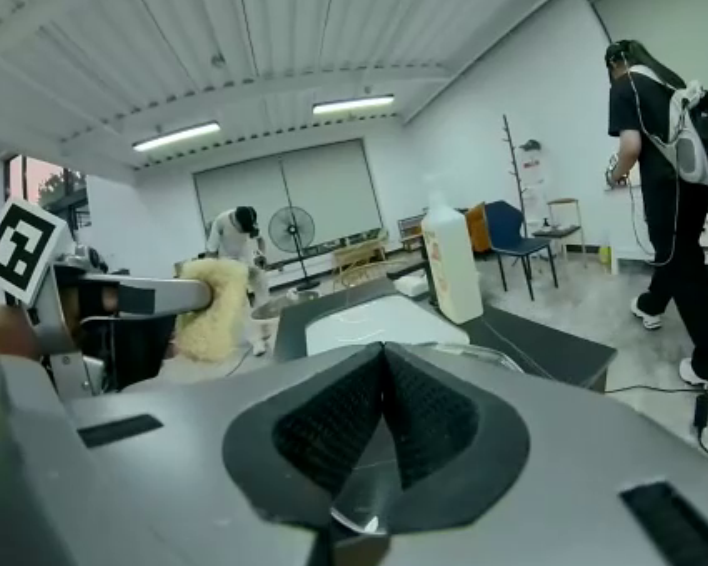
The range from the camera to point (209, 34) is 4.7 ft.
Of the two, point (430, 143) and point (202, 49), the farther is point (430, 143).
The segment joining point (189, 140) and point (209, 34) has a length of 8.0 ft.
Comparing point (530, 228) and point (189, 140), the smaller distance from the camera belongs to point (530, 228).
The distance from the camera to point (335, 142) is 14.4 ft.
